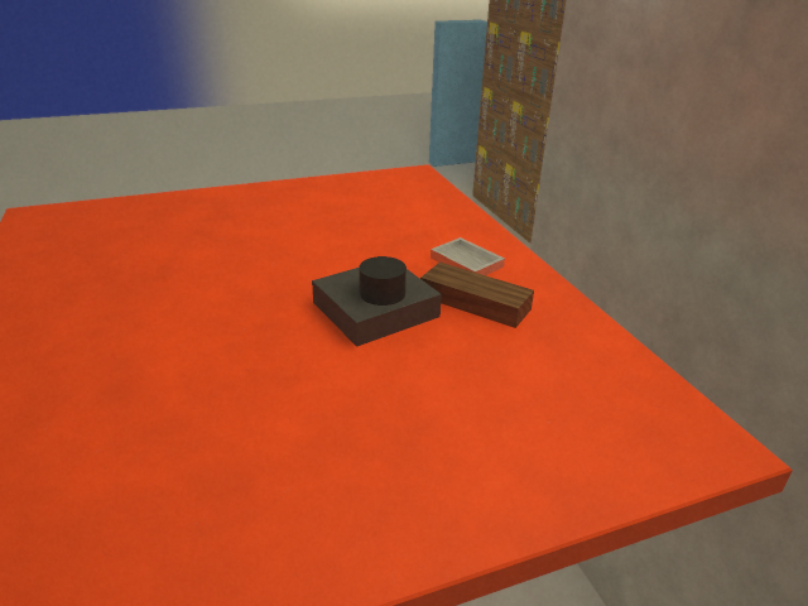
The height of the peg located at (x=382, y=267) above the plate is 3.3 centimetres.
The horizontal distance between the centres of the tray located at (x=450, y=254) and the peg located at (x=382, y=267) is 17.3 centimetres.
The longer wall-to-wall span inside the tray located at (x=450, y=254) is 7.1 centimetres.
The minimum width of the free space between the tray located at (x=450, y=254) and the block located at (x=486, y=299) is 2.5 centimetres.
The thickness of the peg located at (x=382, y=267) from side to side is 5.1 centimetres.
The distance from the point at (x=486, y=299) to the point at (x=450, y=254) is 15.2 centimetres.
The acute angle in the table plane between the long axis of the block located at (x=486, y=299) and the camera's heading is 59°.
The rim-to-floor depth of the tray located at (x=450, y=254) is 0.8 centimetres.
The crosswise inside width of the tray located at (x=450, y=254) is 4.7 centimetres.
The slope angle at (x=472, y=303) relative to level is 90°.
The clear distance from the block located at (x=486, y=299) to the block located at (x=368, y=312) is 0.6 centimetres.
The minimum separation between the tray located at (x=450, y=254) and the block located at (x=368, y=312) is 7.8 centimetres.
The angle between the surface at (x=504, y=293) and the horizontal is 0°.
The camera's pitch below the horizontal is 32°.
